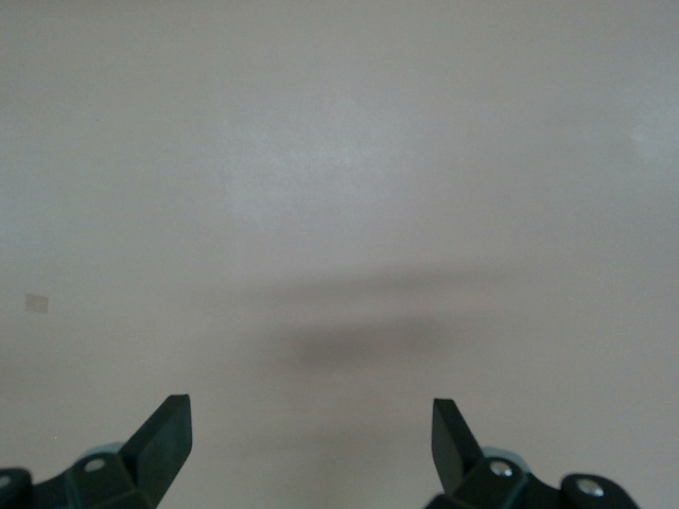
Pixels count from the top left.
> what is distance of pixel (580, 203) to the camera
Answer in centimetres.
Maybe 55 cm.
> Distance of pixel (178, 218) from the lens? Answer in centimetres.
54 cm.
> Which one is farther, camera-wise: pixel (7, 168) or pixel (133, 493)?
My answer is pixel (7, 168).
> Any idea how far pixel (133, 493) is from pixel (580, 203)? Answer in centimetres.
I get 60 cm.
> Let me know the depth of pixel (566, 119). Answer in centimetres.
Somewhere near 54 cm.
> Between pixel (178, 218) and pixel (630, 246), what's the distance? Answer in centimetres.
Roughly 61 cm.
